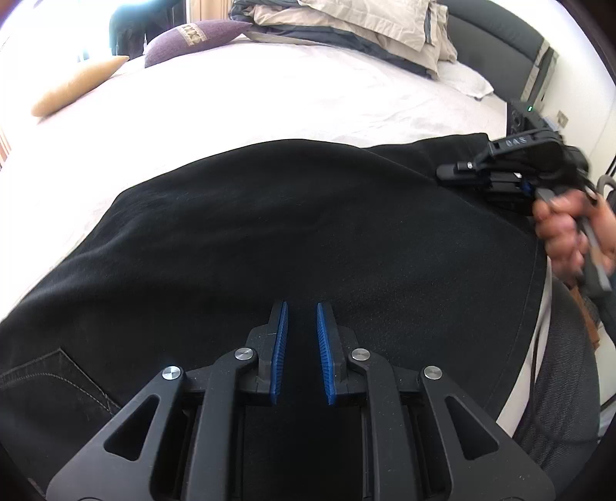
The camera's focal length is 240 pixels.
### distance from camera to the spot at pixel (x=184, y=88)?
39.0 cm.

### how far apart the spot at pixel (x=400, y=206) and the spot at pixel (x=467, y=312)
9.9 cm.

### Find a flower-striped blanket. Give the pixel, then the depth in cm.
No flower-striped blanket in this image.

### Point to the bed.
(x=270, y=96)

